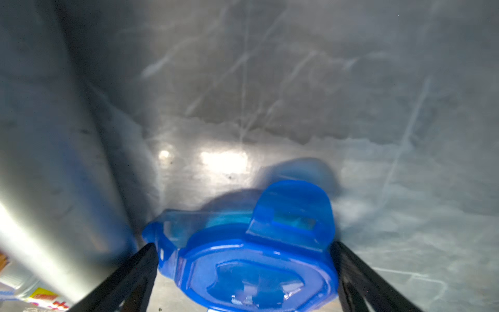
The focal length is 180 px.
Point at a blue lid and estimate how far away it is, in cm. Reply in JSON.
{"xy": [262, 265], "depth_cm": 8.8}
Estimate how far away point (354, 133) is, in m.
0.061
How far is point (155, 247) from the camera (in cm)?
9.2
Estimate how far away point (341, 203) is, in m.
0.079
